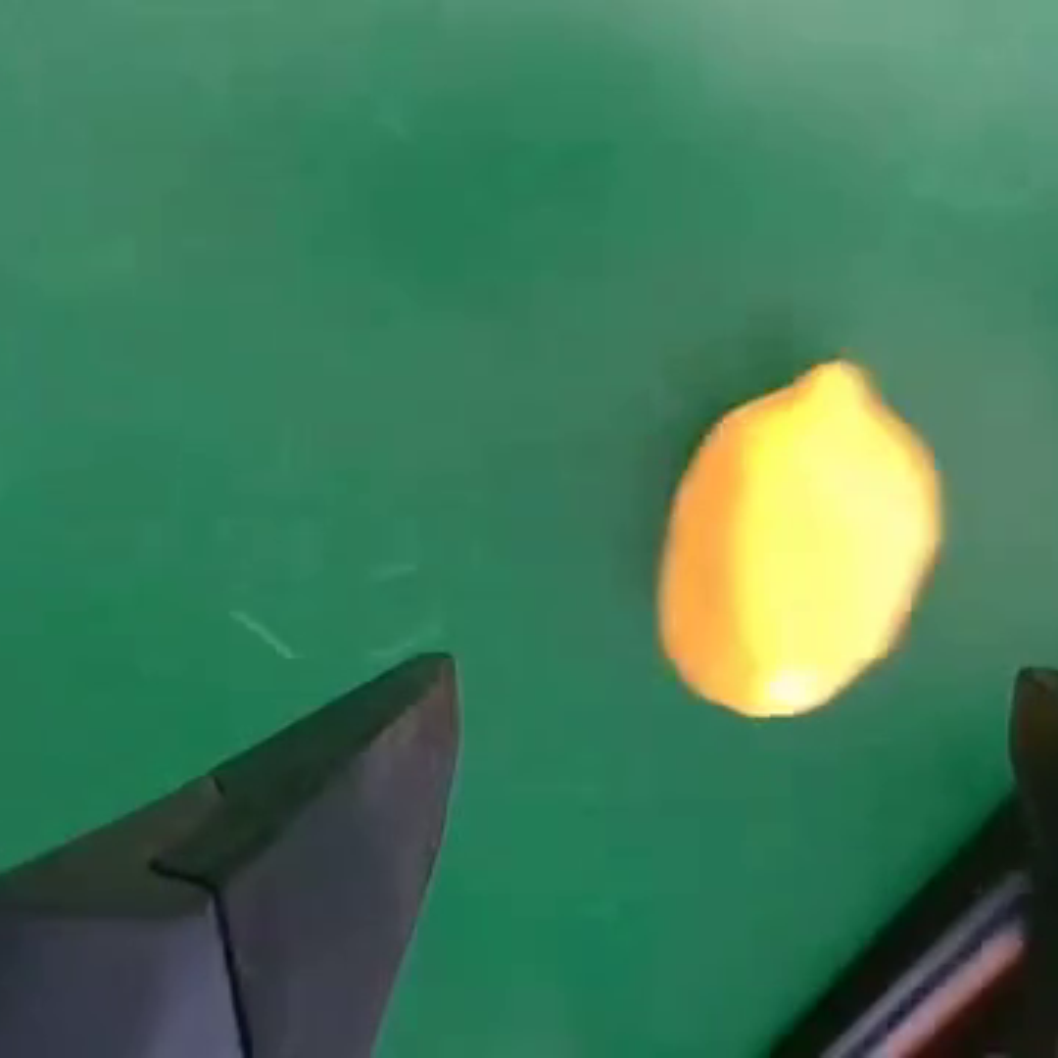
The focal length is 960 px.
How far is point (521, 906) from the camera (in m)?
0.271
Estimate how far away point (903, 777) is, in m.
0.263
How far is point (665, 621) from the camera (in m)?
0.200
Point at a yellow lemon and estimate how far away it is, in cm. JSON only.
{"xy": [806, 504], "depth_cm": 17.6}
